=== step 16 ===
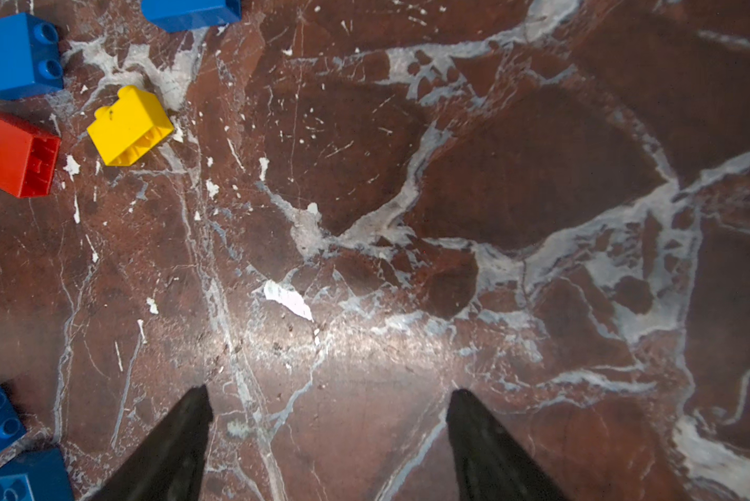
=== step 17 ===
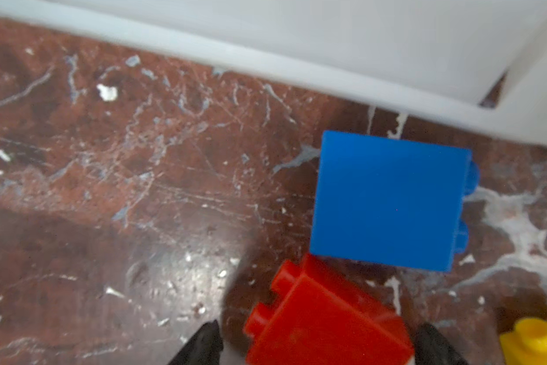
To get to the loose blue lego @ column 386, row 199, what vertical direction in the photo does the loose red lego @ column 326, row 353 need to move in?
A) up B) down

A) up

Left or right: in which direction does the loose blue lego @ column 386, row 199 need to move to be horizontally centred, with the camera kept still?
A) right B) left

B) left

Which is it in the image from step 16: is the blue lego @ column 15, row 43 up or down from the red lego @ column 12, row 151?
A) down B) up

B) up

